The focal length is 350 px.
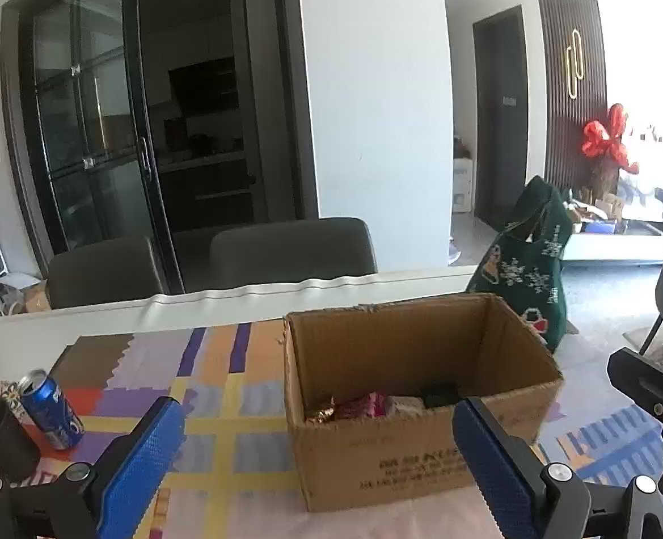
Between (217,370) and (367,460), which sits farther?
(217,370)

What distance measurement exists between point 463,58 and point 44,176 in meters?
3.778

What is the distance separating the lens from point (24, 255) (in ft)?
4.486

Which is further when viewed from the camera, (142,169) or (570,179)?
(570,179)

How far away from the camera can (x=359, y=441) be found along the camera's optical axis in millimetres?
226

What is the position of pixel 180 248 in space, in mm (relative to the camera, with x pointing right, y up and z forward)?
(-1392, 217, 3007)

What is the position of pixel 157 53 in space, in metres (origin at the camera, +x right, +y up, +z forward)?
(-1.612, 2.120, 2.572)

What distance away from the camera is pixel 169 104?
9.812 feet

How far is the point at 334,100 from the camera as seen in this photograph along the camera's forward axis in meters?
1.256

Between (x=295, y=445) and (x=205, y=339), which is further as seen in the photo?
(x=205, y=339)

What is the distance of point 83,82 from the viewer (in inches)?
46.37

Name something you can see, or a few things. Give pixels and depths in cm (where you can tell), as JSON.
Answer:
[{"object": "blue can", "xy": [50, 408], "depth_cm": 30.5}, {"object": "open cardboard box", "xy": [379, 479], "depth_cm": 25.7}, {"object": "black mug", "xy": [2, 442]}]

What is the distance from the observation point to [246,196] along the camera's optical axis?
3257mm

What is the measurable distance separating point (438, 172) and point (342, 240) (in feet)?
2.828

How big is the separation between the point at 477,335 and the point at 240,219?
3.228 metres

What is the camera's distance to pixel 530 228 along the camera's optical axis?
0.432 m

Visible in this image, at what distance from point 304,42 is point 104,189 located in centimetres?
115.1

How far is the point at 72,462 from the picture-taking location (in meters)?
0.313
